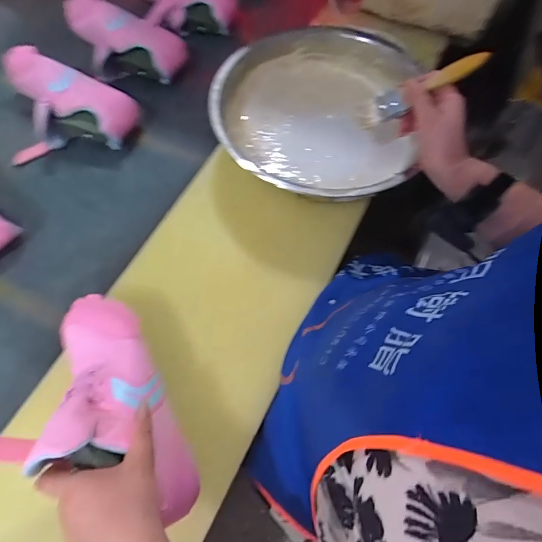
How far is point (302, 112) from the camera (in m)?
0.557
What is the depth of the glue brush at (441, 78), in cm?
46.8
